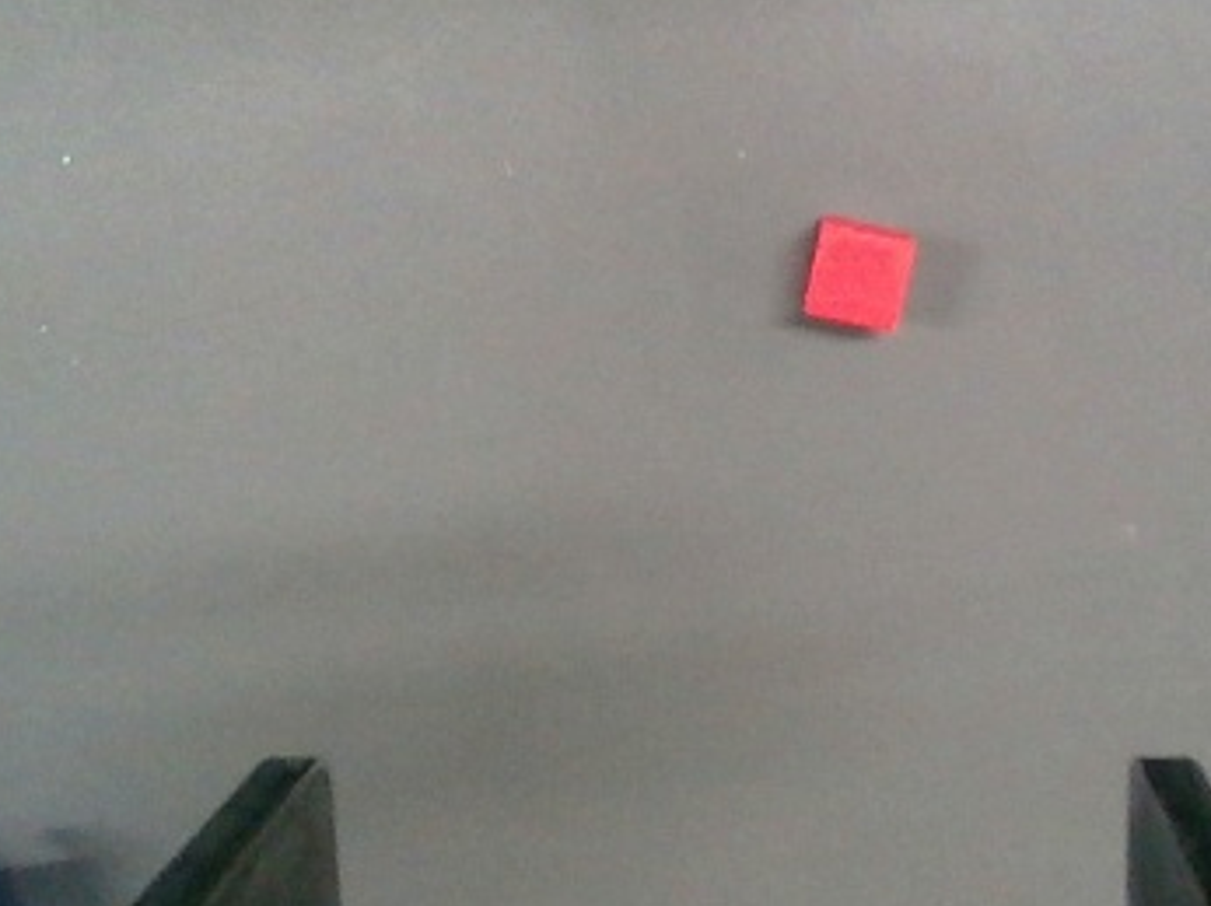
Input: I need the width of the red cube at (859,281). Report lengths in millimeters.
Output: 36 mm
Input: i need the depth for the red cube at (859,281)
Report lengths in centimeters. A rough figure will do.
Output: 52 cm
